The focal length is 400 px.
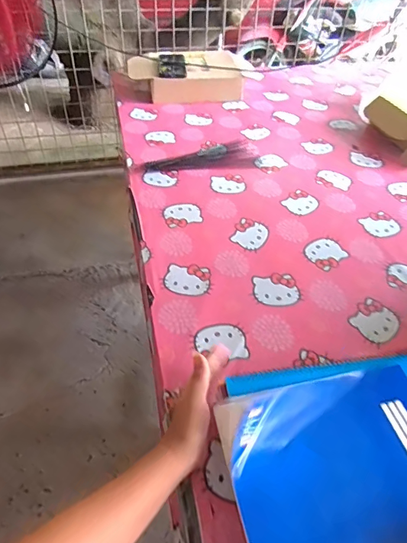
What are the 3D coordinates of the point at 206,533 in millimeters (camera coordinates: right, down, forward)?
(4, 284, 436)

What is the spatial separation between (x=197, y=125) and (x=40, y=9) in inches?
23.27

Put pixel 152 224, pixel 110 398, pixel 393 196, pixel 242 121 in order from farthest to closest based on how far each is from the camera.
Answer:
1. pixel 110 398
2. pixel 242 121
3. pixel 393 196
4. pixel 152 224

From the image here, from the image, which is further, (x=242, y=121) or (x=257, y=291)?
(x=242, y=121)

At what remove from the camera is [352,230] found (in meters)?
0.819

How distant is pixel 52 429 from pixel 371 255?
119.4 centimetres

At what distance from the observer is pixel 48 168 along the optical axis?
159.0 cm

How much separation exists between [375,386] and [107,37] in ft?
4.472

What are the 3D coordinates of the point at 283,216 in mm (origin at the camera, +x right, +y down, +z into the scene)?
(167, -114, 840)

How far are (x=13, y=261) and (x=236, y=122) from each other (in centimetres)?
121.9

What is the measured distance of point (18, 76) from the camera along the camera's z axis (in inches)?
52.03

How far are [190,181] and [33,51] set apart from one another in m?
0.797

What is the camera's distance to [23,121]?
1.436 metres

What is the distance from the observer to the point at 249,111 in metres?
1.176

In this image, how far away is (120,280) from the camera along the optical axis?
73.47 inches

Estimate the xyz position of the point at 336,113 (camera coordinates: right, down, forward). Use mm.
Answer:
(393, -468, 1191)

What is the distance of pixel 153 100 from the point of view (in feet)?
3.880

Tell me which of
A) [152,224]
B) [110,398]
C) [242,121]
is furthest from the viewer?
[110,398]

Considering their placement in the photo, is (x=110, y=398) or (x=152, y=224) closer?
(x=152, y=224)

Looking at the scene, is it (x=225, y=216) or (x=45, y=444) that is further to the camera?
(x=45, y=444)

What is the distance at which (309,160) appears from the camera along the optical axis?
0.999m

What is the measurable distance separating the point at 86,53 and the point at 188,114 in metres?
0.477

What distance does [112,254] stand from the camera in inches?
75.47
